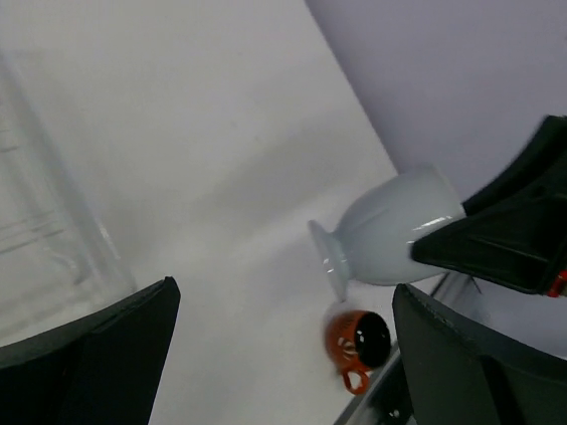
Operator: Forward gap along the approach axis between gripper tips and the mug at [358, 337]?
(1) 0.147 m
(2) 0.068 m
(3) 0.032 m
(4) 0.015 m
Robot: (1)
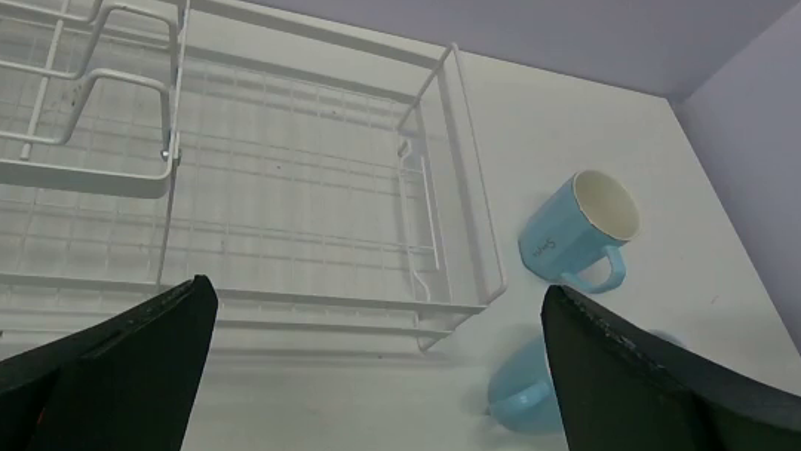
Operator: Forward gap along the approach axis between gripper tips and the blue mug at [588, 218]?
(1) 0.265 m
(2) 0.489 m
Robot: (1)
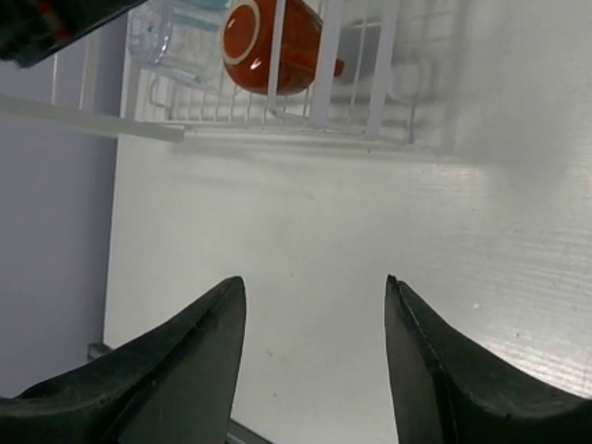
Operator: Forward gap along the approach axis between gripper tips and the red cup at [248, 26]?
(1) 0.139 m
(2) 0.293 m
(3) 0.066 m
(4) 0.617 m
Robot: (2)
